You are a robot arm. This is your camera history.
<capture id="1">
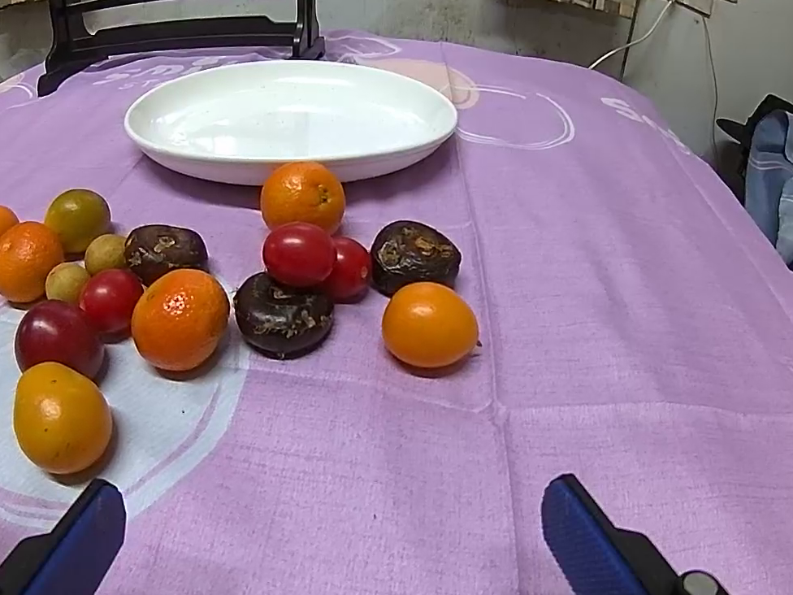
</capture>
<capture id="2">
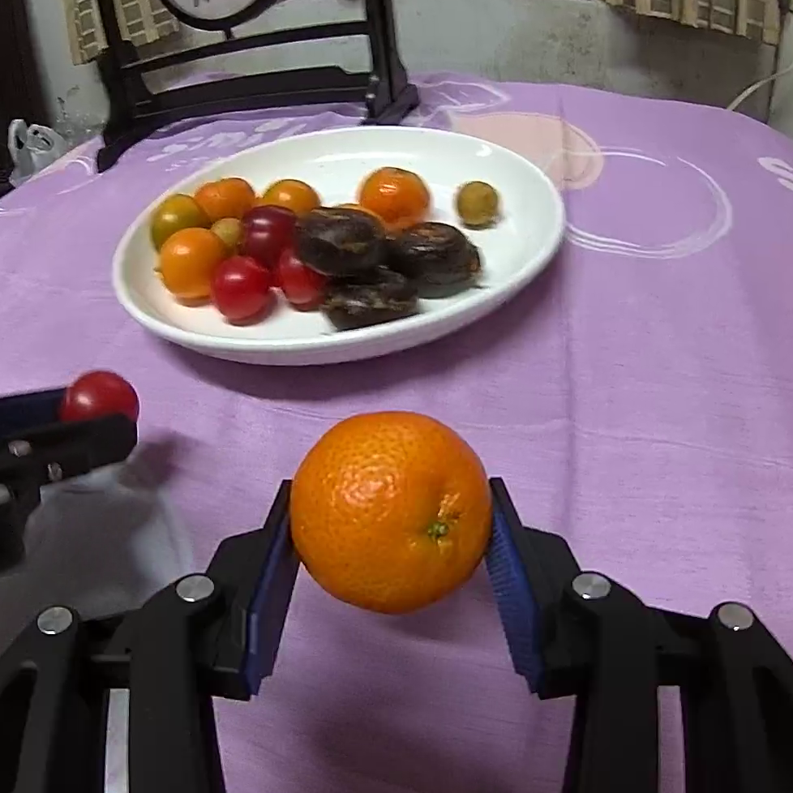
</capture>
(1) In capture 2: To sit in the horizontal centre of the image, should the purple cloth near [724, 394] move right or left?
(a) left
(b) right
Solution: (a) left
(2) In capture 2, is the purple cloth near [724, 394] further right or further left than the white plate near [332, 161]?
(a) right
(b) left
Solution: (a) right
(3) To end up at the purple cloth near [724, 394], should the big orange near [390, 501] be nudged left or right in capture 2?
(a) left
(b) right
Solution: (b) right
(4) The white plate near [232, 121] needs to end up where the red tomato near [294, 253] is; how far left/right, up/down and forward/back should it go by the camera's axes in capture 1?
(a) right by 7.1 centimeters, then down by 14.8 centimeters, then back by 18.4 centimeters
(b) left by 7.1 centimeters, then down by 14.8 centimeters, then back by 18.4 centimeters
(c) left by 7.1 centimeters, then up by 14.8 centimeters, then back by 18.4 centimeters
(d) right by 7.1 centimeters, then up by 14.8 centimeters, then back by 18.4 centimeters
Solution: (a) right by 7.1 centimeters, then down by 14.8 centimeters, then back by 18.4 centimeters
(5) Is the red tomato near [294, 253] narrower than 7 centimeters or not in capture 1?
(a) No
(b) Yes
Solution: (b) Yes
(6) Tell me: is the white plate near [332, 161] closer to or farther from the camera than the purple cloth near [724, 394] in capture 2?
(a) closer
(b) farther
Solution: (b) farther
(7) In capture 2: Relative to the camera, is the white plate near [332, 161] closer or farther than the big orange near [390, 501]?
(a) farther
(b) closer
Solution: (a) farther
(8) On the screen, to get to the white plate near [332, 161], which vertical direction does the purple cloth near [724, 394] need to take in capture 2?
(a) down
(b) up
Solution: (b) up
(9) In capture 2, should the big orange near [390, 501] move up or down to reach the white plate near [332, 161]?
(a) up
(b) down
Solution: (a) up
